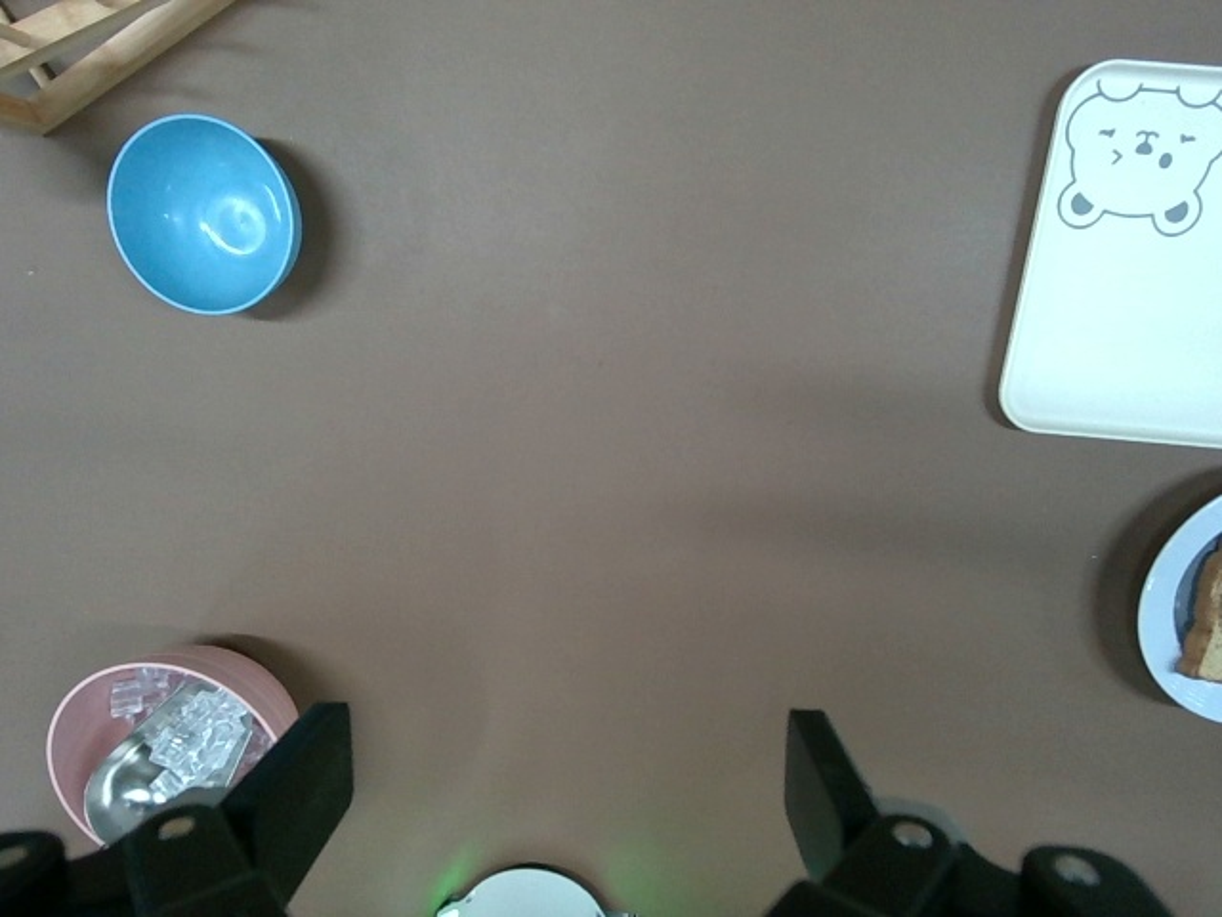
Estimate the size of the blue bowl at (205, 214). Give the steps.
Physical size ~ 13.6 cm
Opposite edges: (138, 277), (265, 150)
Size in pixels = sqrt((265 - 138)**2 + (277 - 150)**2) = 180 px
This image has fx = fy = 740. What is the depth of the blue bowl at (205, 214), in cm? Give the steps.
Depth = focal length * physical size / size in pixels = 740 * 13.6 / 180 = 55.9 cm
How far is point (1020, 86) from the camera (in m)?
0.529
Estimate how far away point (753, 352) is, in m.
0.581
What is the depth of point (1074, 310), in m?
0.562
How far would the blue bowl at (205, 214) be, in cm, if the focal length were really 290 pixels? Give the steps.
Depth = focal length * physical size / size in pixels = 290 * 13.6 / 180 = 21.9 cm
